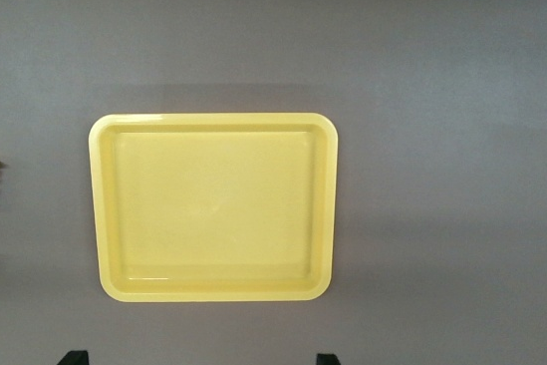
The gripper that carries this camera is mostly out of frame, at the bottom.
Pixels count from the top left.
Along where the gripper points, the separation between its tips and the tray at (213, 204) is 16 inches.
